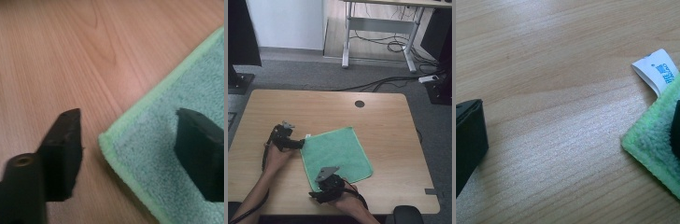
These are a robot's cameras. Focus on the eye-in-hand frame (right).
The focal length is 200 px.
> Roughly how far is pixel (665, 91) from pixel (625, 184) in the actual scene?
Measured in 3D, the distance from pixel (665, 91) to pixel (625, 184) is 4.8 centimetres.
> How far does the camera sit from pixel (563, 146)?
The distance between the camera and pixel (563, 146) comes out to 9.9 centimetres.
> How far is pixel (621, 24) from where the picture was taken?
The picture puts pixel (621, 24) at a depth of 13.2 centimetres.
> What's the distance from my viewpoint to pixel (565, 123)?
The distance between the camera and pixel (565, 123) comes out to 10.4 centimetres.
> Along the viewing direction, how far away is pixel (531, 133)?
The distance between the lens and pixel (531, 133) is 10.1 centimetres.
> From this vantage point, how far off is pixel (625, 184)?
In this image, the depth of pixel (625, 184) is roughly 9.3 centimetres.
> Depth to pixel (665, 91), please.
By my estimate, pixel (665, 91) is 9.9 centimetres from the camera.
